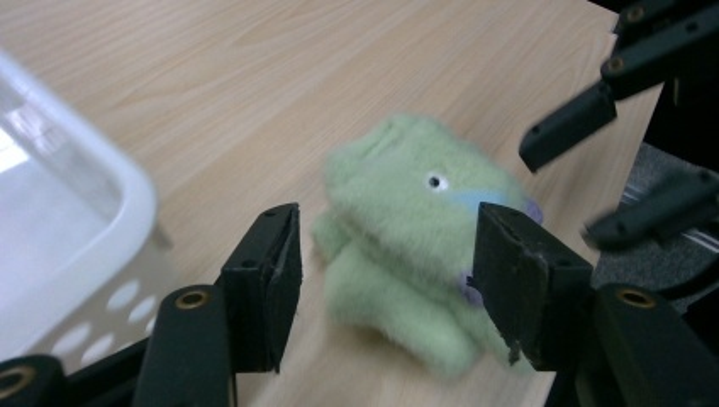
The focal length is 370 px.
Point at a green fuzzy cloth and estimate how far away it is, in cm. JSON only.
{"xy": [411, 178], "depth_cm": 14.3}
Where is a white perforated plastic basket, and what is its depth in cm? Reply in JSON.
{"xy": [89, 275], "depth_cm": 7.4}
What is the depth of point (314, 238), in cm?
17.0
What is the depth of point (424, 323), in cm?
13.6
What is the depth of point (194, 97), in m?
0.217
